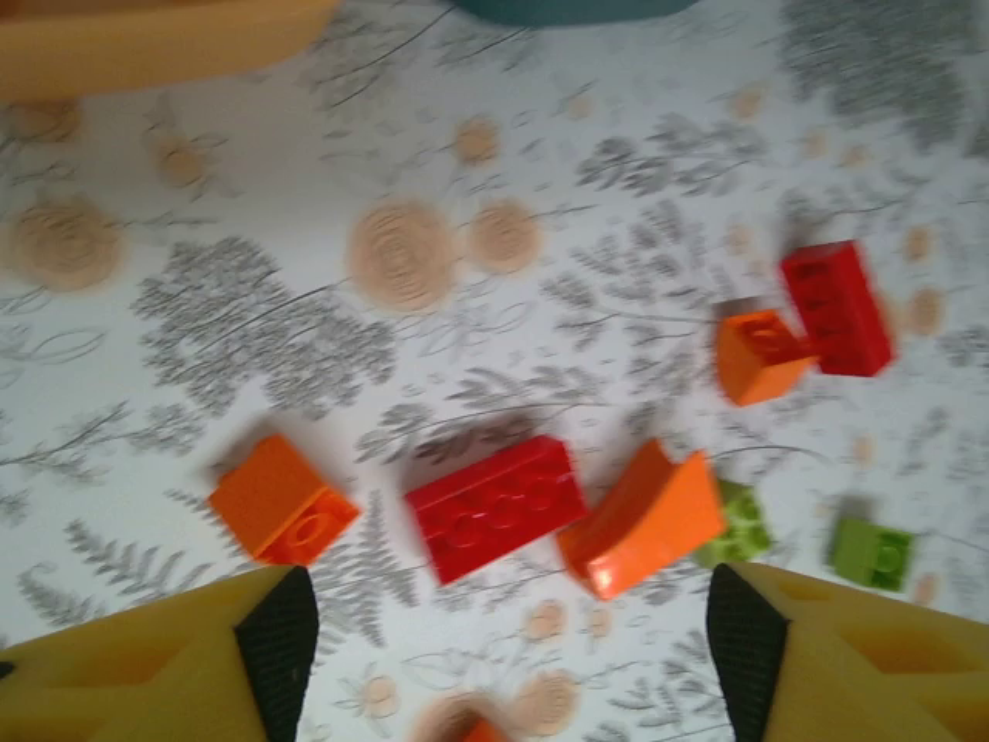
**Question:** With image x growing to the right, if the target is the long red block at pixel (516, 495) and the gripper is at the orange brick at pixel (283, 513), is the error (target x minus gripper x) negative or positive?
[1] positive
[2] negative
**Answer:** 1

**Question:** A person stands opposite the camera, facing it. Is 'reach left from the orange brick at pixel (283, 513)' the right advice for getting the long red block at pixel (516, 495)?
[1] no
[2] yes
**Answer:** 2

